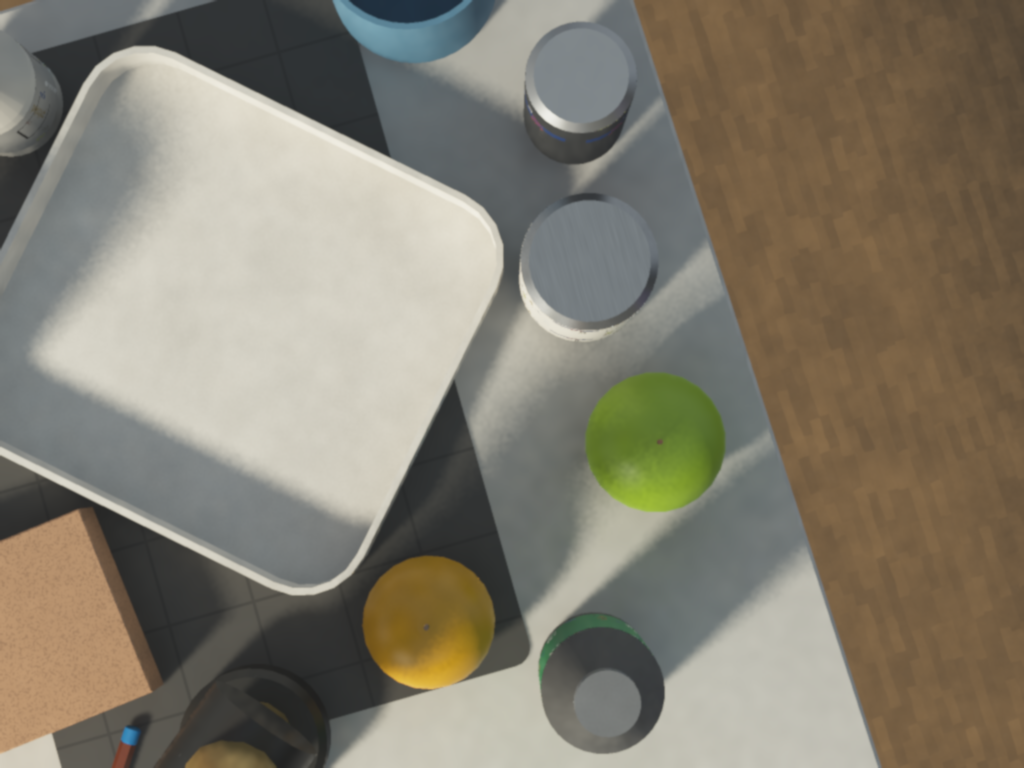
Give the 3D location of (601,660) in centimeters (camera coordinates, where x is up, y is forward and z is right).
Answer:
(-12.8, 110.6, 4.1)

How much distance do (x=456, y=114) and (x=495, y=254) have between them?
77 mm

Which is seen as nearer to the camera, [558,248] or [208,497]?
[558,248]

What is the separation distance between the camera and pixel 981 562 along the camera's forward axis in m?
2.138

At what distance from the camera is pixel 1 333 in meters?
1.256

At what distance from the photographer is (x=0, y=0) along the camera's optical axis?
215.2 cm

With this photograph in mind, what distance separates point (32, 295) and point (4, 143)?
87 millimetres

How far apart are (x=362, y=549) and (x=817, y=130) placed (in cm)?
104.2

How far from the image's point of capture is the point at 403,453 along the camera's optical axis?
4.115 ft

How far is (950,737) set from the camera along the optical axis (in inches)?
84.02

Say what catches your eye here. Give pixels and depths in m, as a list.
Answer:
- tray (233, 319): 1.256 m
- can (578, 92): 1.129 m

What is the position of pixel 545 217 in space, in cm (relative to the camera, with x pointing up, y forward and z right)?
(7.9, 114.0, 1.6)

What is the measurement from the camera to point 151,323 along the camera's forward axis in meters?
1.256

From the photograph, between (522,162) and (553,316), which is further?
(522,162)

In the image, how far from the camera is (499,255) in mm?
1223

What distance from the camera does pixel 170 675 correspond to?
1.254 metres

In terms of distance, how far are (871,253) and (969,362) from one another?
0.430 ft

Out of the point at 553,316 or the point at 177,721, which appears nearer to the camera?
the point at 553,316
